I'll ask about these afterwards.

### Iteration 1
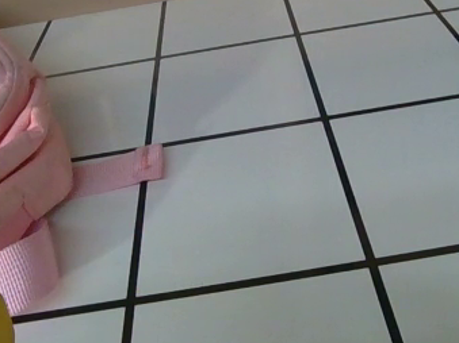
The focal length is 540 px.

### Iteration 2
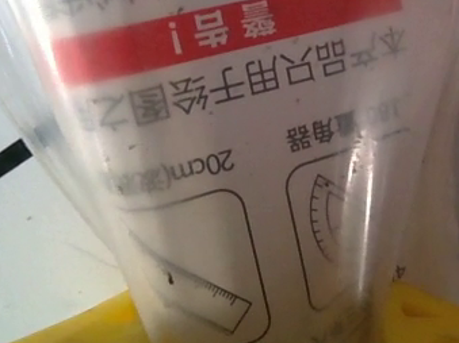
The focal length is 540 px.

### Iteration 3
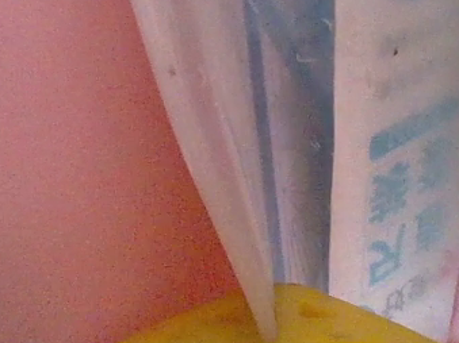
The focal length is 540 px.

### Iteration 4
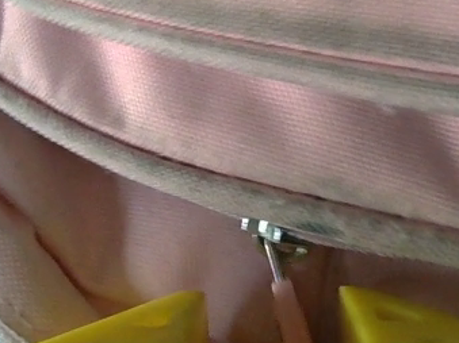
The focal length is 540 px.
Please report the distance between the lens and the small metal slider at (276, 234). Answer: 0.093 meters.
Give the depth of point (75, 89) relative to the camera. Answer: 0.104 meters.
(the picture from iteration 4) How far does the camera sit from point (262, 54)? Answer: 0.086 meters.
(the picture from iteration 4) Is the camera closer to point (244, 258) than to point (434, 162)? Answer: No.
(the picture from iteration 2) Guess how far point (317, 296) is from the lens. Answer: 0.076 meters.
